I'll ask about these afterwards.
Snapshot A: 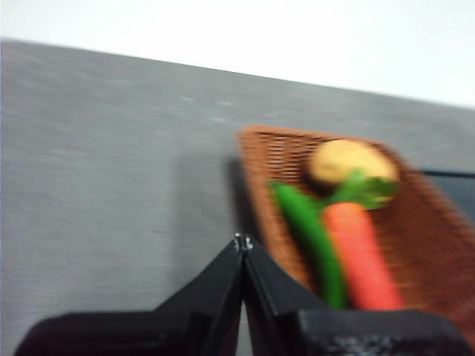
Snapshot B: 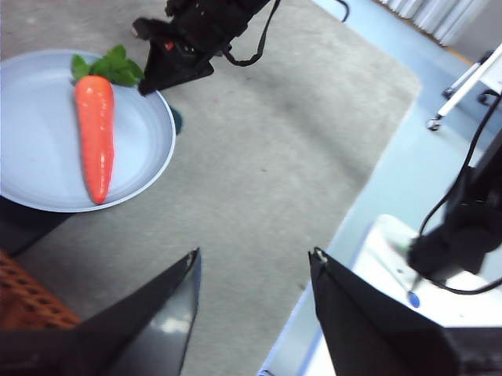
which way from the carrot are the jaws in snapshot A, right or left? left
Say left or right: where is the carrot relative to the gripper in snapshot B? left
